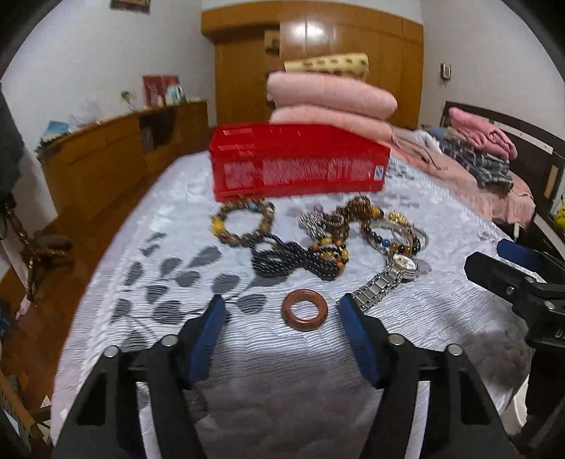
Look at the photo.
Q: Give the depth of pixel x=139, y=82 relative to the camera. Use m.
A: Maybe 1.477 meters.
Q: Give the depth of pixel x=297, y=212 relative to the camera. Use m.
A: Maybe 0.238 meters.
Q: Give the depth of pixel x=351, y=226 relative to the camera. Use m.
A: Maybe 0.220 meters.
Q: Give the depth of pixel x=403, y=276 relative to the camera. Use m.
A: Maybe 0.151 meters.
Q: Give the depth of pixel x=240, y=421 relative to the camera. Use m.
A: Maybe 0.077 meters.
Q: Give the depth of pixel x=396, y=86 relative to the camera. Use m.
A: Maybe 2.400 meters.
